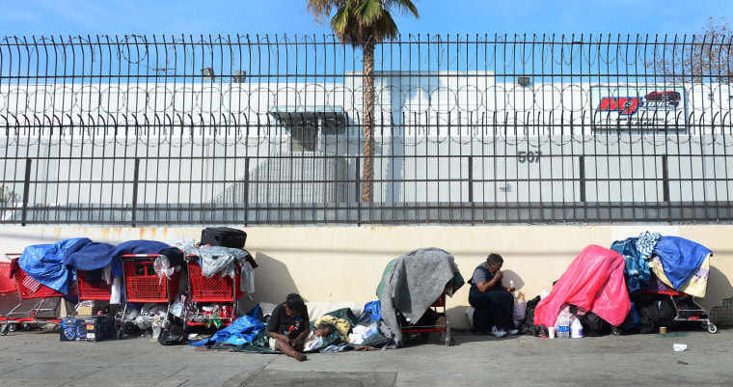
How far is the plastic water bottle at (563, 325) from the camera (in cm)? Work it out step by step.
Edge pixels: (562, 313), (562, 338)
Actual span ~ 32.7 cm
Span in the image = 338 - 313 = 25 px
Focal length ~ 590 px
Distance = focal length * actual span / span in the image = 590 * 32.7 / 25 = 771.7 cm
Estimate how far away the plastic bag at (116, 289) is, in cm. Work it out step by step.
Edge pixels: (117, 277), (115, 304)
Actual span ~ 37.6 cm
Span in the image = sqrt((117 - 115)**2 + (304 - 277)**2) = 27 px
Distance = focal length * actual span / span in the image = 590 * 37.6 / 27 = 821.6 cm
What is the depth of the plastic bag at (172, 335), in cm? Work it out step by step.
Edge pixels: (158, 336), (187, 336)
Actual span ~ 37.7 cm
Span in the image = 187 - 158 = 29 px
Distance = focal length * actual span / span in the image = 590 * 37.7 / 29 = 767.0 cm
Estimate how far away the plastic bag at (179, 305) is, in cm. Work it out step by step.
Edge pixels: (185, 295), (175, 316)
Actual span ~ 31.5 cm
Span in the image = sqrt((185 - 175)**2 + (316 - 295)**2) = 23 px
Distance = focal length * actual span / span in the image = 590 * 31.5 / 23 = 808.0 cm
